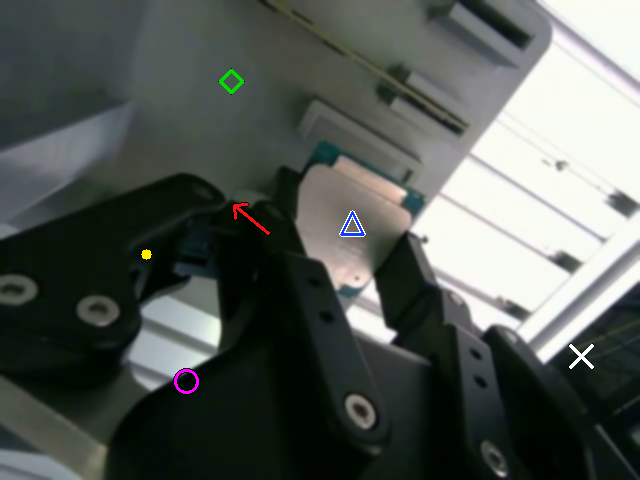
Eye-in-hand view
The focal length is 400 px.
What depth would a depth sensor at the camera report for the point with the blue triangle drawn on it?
0.141 m
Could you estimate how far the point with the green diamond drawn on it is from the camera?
0.169 m
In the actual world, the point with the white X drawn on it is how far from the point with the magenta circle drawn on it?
1.603 m
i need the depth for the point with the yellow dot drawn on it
0.089 m
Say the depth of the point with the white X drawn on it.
1.326 m
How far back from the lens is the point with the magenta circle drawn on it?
0.064 m
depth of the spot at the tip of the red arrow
0.117 m
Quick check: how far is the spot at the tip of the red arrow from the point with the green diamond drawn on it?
0.079 m
